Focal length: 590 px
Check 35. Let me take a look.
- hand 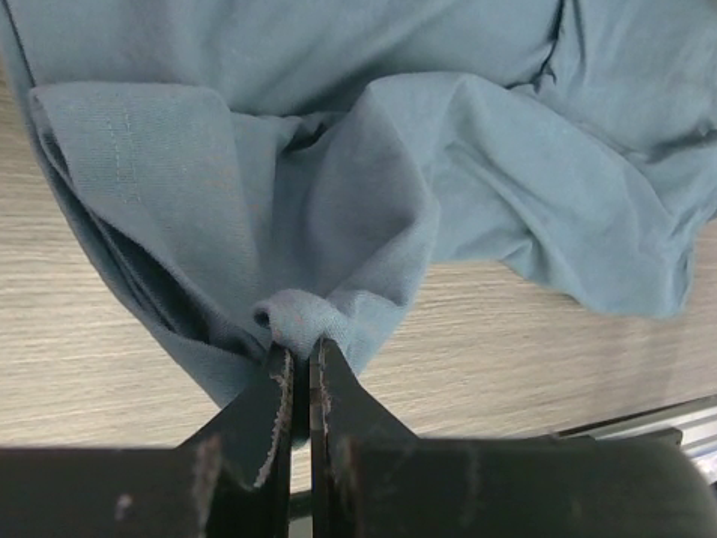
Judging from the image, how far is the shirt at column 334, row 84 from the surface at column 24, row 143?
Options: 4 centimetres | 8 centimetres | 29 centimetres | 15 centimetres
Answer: 15 centimetres
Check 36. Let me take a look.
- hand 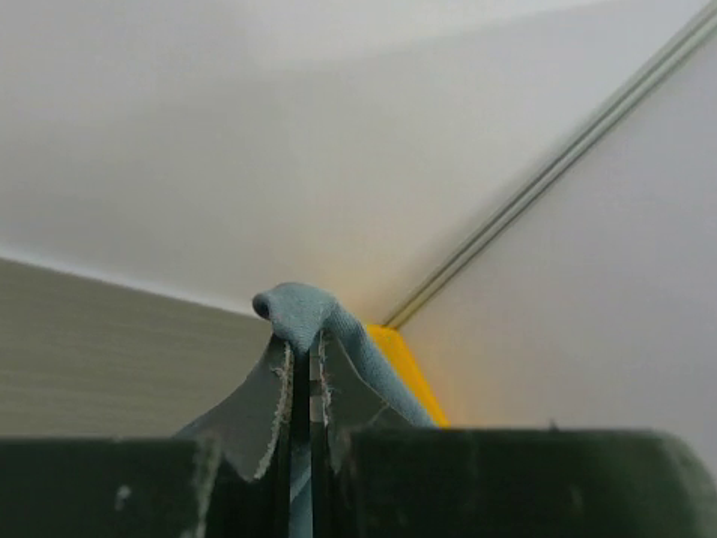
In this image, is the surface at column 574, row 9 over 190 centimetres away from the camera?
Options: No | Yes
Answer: No
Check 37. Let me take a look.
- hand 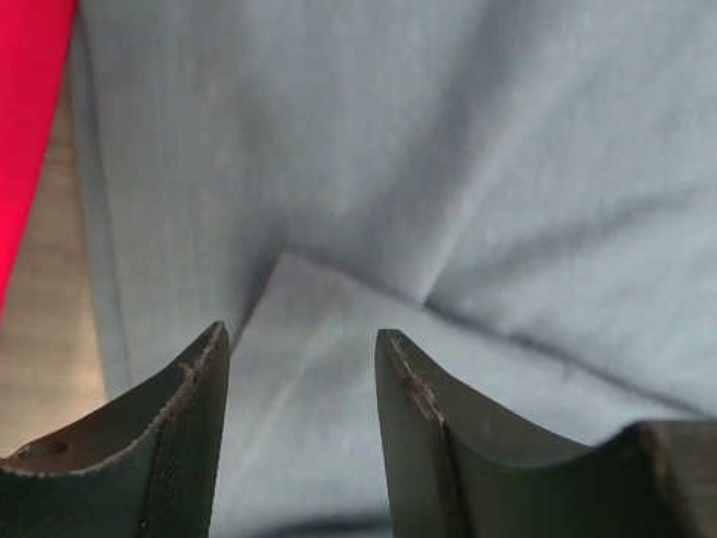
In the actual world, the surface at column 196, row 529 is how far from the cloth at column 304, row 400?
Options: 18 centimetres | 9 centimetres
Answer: 9 centimetres
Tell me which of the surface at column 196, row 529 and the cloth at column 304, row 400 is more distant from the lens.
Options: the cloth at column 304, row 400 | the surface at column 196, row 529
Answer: the cloth at column 304, row 400
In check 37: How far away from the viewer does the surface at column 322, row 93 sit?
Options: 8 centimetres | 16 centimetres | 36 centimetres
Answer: 16 centimetres
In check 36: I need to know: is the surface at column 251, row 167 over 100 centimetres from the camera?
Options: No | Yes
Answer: No
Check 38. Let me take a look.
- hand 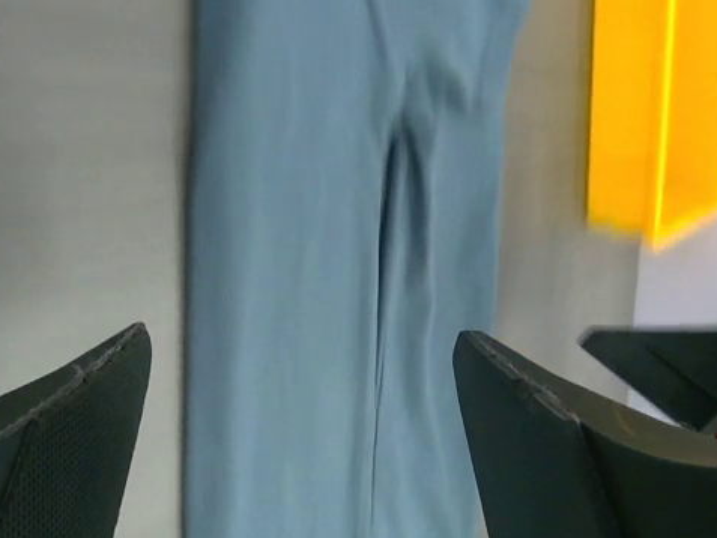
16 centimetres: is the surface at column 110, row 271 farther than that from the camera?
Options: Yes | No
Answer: Yes
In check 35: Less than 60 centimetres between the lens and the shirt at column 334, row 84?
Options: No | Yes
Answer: Yes
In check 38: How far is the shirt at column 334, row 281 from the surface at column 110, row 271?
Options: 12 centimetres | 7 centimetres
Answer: 12 centimetres
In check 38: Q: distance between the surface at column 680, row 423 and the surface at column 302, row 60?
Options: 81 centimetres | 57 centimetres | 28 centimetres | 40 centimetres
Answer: 28 centimetres
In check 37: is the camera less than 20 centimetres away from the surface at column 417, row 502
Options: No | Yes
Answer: Yes
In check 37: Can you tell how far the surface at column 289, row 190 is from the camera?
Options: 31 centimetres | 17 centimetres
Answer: 17 centimetres
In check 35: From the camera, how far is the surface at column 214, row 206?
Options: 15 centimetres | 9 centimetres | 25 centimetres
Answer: 25 centimetres
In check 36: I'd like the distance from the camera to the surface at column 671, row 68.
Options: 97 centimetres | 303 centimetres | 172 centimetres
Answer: 97 centimetres
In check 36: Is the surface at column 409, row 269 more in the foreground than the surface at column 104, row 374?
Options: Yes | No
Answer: No
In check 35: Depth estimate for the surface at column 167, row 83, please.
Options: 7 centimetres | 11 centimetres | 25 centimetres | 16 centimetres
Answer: 25 centimetres
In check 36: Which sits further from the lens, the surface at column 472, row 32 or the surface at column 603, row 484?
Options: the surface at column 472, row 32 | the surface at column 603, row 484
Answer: the surface at column 472, row 32
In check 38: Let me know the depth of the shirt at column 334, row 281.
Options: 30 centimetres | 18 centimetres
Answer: 30 centimetres
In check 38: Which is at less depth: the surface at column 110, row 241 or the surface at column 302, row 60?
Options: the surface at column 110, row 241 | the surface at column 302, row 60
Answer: the surface at column 110, row 241
